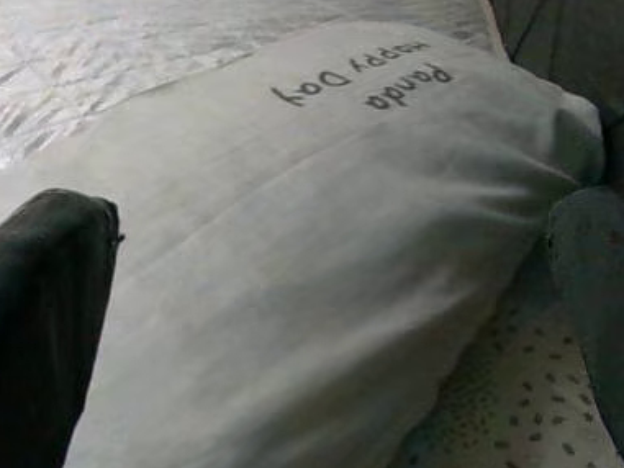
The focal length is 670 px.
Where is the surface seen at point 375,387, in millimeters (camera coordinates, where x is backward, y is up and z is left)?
(-313, -68, -29)

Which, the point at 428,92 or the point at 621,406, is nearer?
the point at 621,406

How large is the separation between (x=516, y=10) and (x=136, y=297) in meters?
0.733

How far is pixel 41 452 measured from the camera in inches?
3.05

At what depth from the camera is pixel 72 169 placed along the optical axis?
0.373 metres

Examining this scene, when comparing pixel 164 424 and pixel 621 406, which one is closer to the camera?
pixel 621 406

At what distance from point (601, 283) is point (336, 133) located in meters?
0.316

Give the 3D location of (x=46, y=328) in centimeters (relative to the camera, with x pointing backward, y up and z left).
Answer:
(-7.5, -1.0, 3.0)

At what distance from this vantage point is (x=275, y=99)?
0.425 meters

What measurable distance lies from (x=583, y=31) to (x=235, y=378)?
1.591 ft

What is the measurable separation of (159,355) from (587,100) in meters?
0.418

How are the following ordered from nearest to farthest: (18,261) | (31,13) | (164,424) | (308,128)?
(18,261) < (164,424) < (308,128) < (31,13)

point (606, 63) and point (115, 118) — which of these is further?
point (606, 63)

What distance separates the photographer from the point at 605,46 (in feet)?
1.782

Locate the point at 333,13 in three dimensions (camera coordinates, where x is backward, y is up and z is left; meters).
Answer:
(-1.015, 0.340, -0.033)

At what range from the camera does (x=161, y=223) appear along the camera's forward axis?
1.076 feet

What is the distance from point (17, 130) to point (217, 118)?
415 millimetres

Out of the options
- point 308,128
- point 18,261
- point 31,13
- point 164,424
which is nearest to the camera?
point 18,261

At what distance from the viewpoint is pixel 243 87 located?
442 mm

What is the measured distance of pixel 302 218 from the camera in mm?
343

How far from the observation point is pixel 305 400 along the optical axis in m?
0.281

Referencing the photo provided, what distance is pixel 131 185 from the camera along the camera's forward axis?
0.351m

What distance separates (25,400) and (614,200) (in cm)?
7.7
